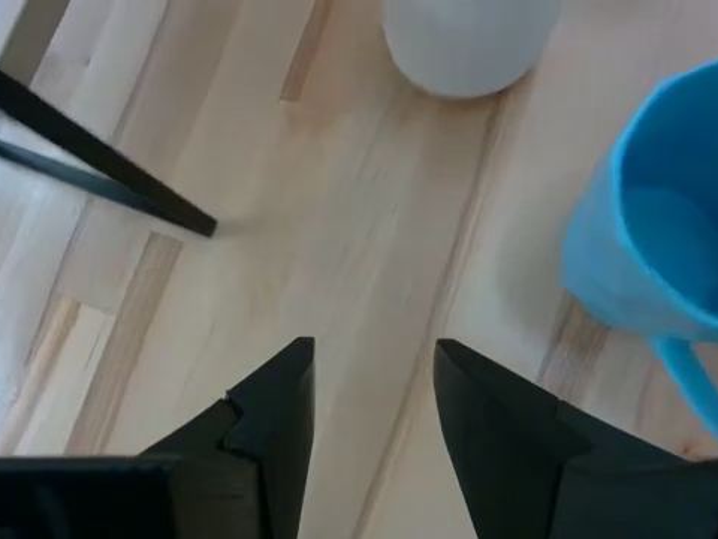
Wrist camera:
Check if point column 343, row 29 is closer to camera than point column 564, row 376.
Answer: no
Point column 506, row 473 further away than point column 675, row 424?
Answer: no
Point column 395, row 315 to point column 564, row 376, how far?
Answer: ~9.2 cm
